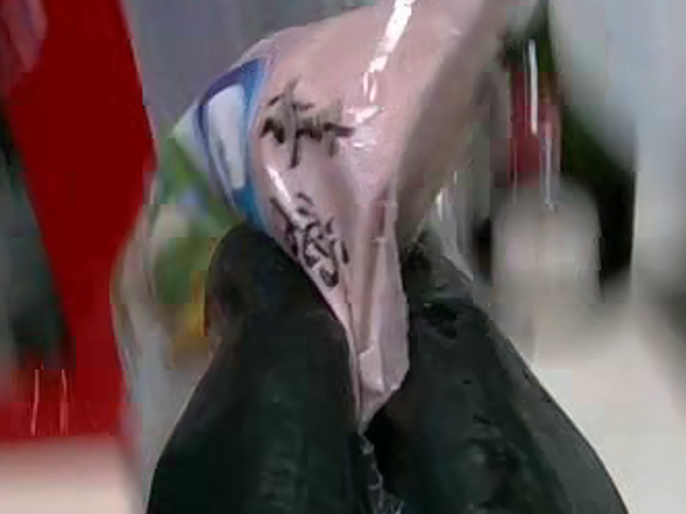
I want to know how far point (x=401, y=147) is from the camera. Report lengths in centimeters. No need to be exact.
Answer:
7
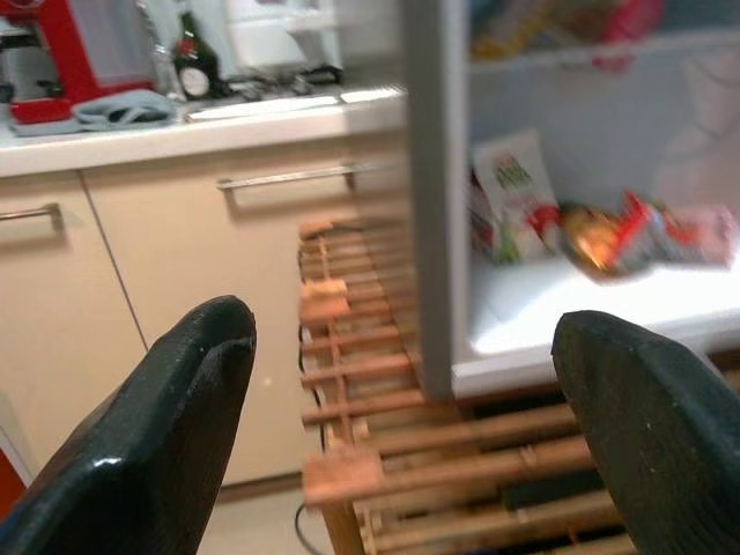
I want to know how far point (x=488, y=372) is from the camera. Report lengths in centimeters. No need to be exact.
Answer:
35
